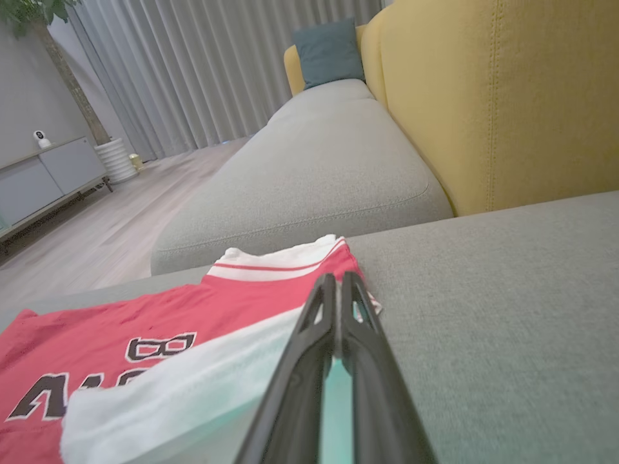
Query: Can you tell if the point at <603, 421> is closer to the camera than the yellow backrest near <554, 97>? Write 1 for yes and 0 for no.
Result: 1
